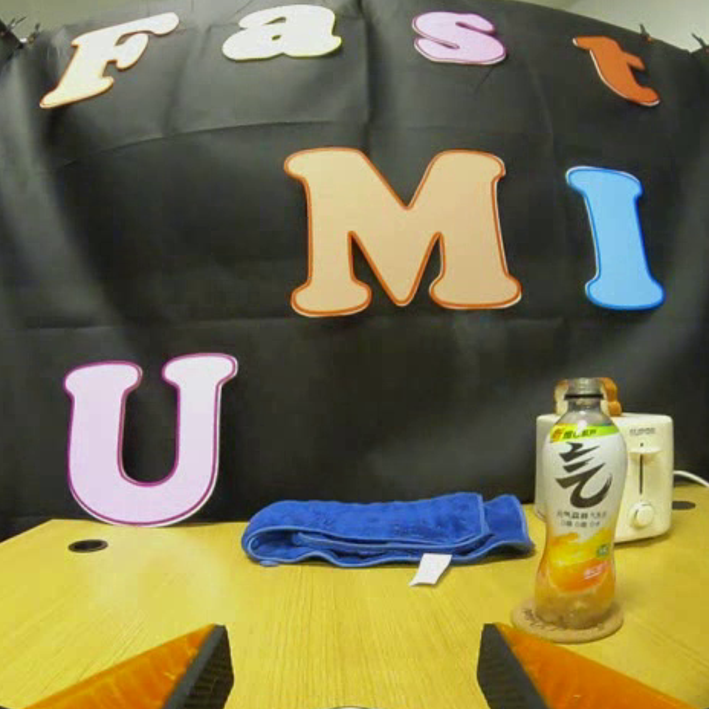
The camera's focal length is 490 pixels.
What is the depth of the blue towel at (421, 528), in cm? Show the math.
Real size ≈ 32.3 cm
Edge pixels: (243, 536), (524, 524)
Size in the image = √((524 − 243)² + (536 − 524)²) = 281 px
Distance from the camera = focal length × real size ÷ size in the image = 490 × 32.3 ÷ 281 = 56.3 cm
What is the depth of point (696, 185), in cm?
59.2
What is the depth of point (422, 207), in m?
0.67
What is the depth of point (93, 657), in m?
0.27
